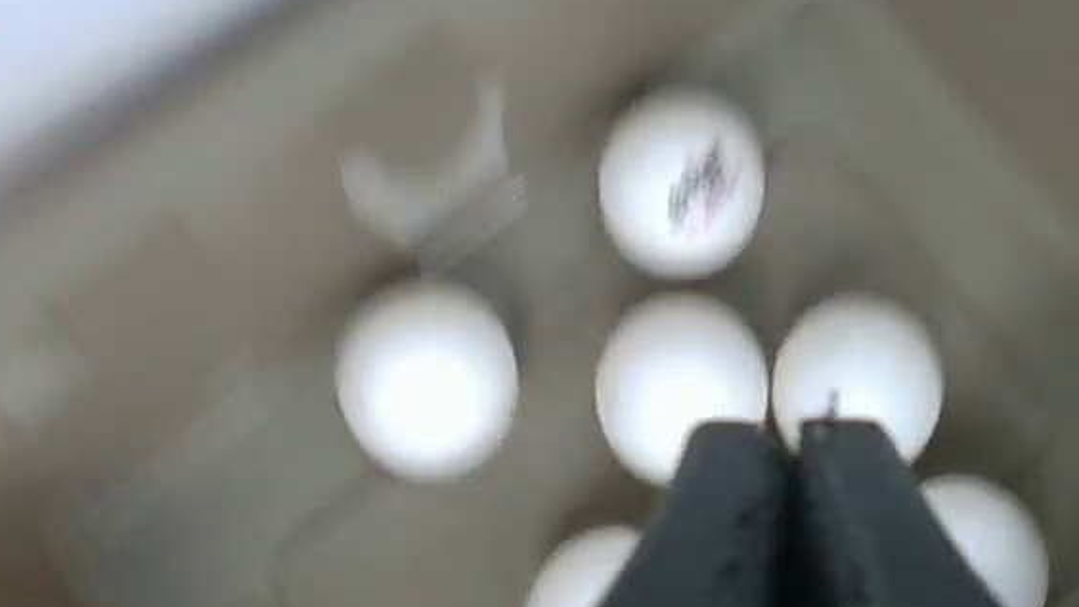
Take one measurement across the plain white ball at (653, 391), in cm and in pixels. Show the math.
True size: about 4.0 cm
Endpoints: (603, 426), (748, 329)
Size in pixels = sqrt((748 - 603)^2 + (426 - 329)^2) = 174 px
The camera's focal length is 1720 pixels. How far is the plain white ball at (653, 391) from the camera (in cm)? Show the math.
Depth = focal length * true size / size in pixels = 1720 * 4.0 / 174 = 39.5 cm
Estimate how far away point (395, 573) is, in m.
0.403
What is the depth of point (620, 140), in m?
0.408
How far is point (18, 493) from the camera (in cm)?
36.5
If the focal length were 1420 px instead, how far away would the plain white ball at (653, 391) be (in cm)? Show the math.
Depth = focal length * true size / size in pixels = 1420 * 4.0 / 174 = 32.6 cm
